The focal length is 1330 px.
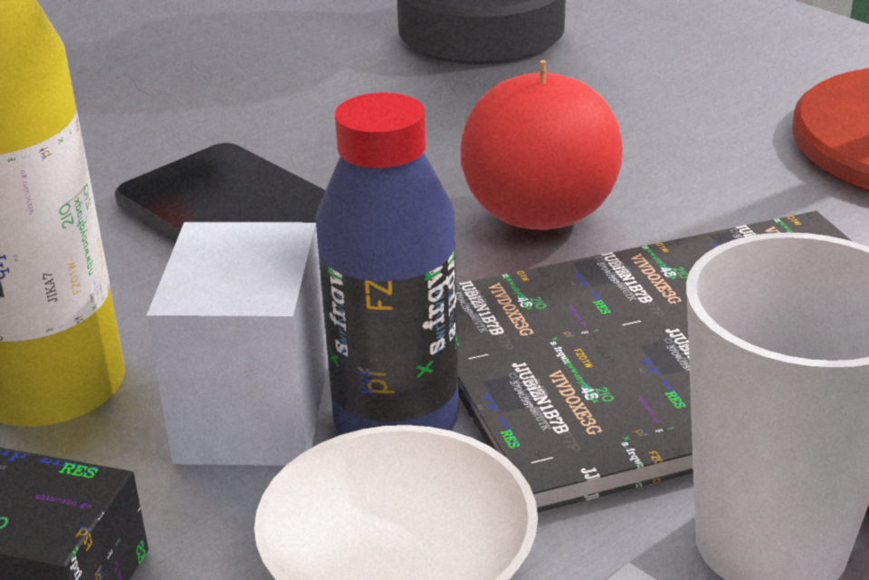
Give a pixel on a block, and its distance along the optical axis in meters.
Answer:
(240, 343), 0.457 meters

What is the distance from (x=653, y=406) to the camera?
19.47 inches

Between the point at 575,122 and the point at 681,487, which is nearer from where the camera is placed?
the point at 681,487

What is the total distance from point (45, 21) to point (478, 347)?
20.3 cm

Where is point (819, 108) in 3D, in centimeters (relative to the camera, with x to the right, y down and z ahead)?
(20.0, -9.4, 69.2)

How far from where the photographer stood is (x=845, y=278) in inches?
16.54

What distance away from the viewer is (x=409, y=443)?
467 mm

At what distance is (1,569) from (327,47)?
1.548ft

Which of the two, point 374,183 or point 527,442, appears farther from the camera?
point 527,442

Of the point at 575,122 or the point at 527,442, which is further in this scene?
the point at 575,122

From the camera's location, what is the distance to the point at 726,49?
793 millimetres

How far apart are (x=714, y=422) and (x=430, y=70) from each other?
16.71 inches

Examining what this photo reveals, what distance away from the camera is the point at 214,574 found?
0.442m

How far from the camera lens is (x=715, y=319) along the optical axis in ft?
1.389

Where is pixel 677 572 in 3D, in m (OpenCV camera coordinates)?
(0.080, 0.093, 0.437)

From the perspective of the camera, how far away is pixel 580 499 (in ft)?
1.529

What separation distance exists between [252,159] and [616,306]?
21.9cm

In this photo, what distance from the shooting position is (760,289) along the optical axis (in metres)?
0.428
